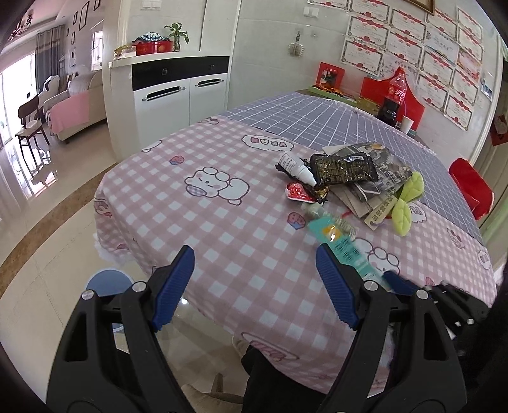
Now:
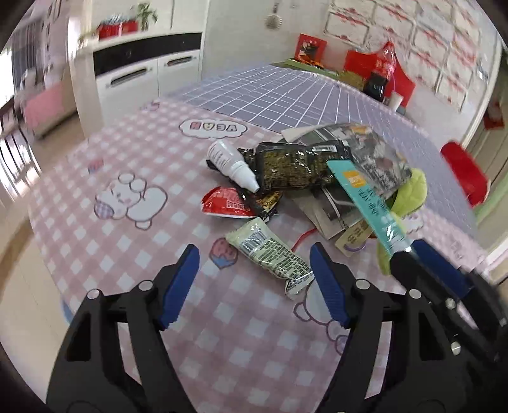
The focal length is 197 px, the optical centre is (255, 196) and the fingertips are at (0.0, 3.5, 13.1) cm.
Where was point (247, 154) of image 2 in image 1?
[304, 162]
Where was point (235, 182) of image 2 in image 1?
[299, 179]
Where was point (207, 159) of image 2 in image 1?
[276, 164]
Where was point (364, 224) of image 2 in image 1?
[382, 207]
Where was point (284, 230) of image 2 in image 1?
[332, 211]
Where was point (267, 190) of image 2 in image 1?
[321, 184]
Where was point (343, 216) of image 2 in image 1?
[369, 201]
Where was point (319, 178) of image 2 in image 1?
[355, 176]
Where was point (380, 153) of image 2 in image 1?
[390, 161]
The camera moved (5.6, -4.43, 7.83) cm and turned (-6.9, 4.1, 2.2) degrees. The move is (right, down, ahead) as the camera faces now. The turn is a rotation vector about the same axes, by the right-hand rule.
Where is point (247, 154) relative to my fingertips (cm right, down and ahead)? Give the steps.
Same point in image 1: (304, 162)
Lens distortion: small
Without the rotation = (304, 162) rotated by (6.9, -4.1, -2.2) degrees = (289, 136)
Parallax in x = 289 - 247 = 42 px
Pixels from centre = 289 - 255 = 34 px
Depth = (focal length · move right - pixels from centre · move ahead) / parallax = (197 · 5.6 - 34 · 7.83) / 42 = (1103.2 - 266.22) / 42 = 836.98 / 42 = 19.9 cm
Right of the camera = (x - centre x) · depth / focal length = (247 - 255) · 19.9 / 197 = -0.8 cm
Down from the camera = (y - centre y) · depth / focal length = (154 - 196) · 19.9 / 197 = -4.2 cm
From the fingertips = (right, down, depth) - fingertips = (-0.8, -4.2, 19.9) - (0.0, 3.5, 13.1) = (-0.8, -7.7, 6.8) cm
Between the fingers? no
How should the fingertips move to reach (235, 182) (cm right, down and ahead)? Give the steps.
Same point in image 1: (299, 179)
Lens distortion: small
Without the rotation = (299, 179) rotated by (6.9, -4.1, -2.2) degrees = (284, 154)
Parallax in x = 284 - 235 = 49 px
Pixels from centre = 284 - 255 = 29 px
Depth = (focal length · move right - pixels from centre · move ahead) / parallax = (197 · 5.6 - 29 · 7.83) / 49 = (1103.2 - 227.07) / 49 = 876.13 / 49 = 17.9 cm
Right of the camera = (x - centre x) · depth / focal length = (235 - 255) · 17.9 / 197 = -1.8 cm
Down from the camera = (y - centre y) · depth / focal length = (182 - 196) · 17.9 / 197 = -1.3 cm
From the fingertips = (right, down, depth) - fingertips = (-1.8, -1.3, 17.9) - (0.0, 3.5, 13.1) = (-1.8, -4.8, 4.8) cm
Between the fingers? no
